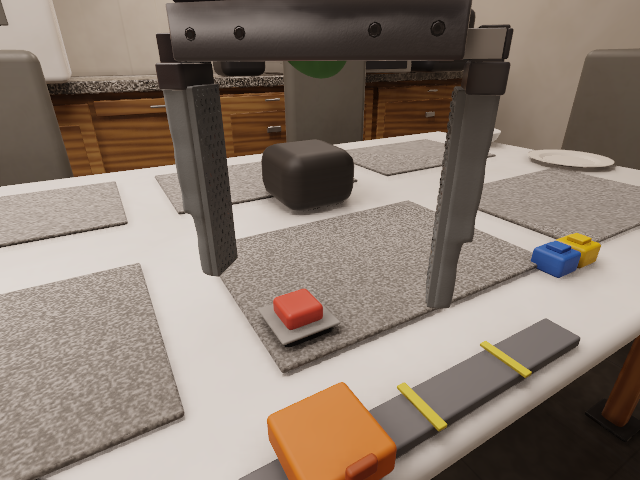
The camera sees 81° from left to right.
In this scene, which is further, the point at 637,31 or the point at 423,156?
the point at 637,31

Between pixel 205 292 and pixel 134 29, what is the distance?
8.846ft

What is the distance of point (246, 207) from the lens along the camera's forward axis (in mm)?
866

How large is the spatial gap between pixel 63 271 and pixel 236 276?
0.290m

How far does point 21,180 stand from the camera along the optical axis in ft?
3.998

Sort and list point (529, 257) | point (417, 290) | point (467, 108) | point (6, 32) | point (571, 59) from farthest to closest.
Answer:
point (571, 59), point (6, 32), point (529, 257), point (417, 290), point (467, 108)

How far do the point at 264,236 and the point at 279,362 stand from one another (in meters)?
0.328

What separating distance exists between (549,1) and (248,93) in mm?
2256

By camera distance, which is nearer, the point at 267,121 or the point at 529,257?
the point at 529,257

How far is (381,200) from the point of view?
35.53 inches

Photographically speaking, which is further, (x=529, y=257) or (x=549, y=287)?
(x=529, y=257)

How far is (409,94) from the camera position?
2959mm

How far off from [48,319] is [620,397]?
1.467 m

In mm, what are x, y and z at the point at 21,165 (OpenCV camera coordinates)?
(-956, -239, 1204)

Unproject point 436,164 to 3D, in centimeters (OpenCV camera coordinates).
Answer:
(36.5, -23.6, 117.7)

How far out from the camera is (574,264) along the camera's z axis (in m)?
0.580

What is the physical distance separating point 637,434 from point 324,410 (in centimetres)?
137.1

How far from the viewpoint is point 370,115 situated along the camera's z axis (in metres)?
2.849

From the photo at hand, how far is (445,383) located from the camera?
0.373 metres

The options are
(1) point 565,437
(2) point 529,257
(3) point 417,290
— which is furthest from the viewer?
(1) point 565,437

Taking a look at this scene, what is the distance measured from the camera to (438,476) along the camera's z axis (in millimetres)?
1043

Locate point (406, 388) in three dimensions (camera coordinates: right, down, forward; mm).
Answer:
(83, 143, 363)

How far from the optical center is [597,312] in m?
0.499
